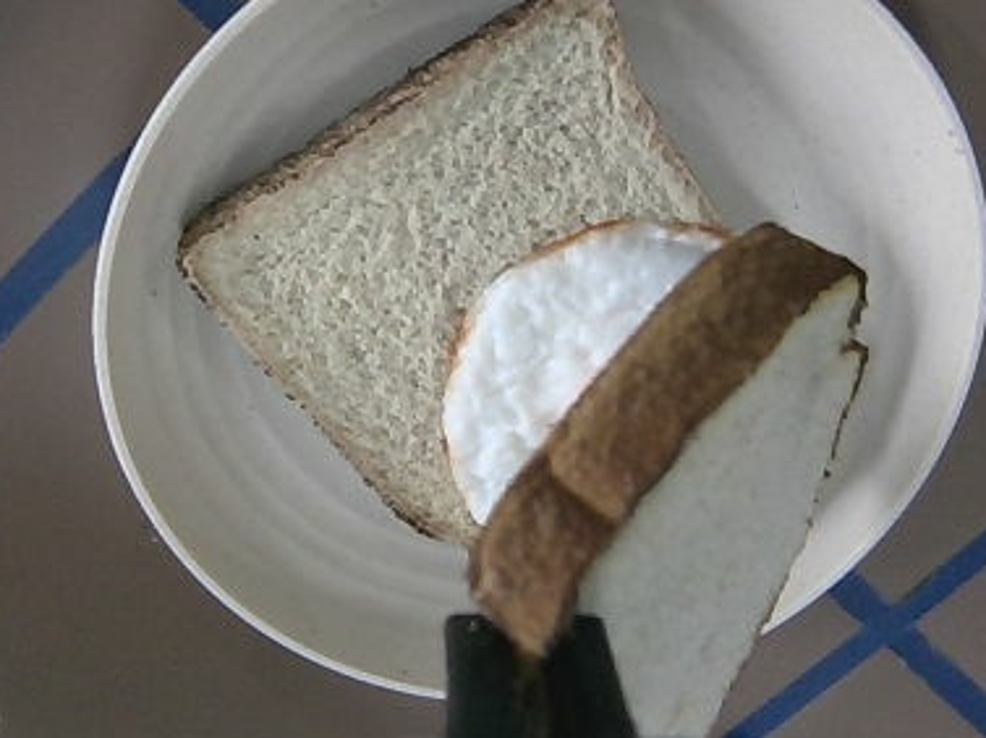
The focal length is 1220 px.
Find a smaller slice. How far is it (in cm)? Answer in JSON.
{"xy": [430, 255], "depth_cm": 26.6}
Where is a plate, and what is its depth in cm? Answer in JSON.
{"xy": [846, 121], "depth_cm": 26.6}
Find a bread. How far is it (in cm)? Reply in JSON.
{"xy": [720, 459], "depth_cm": 16.4}
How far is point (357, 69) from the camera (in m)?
0.258
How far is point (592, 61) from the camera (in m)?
0.252
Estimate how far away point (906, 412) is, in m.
0.289
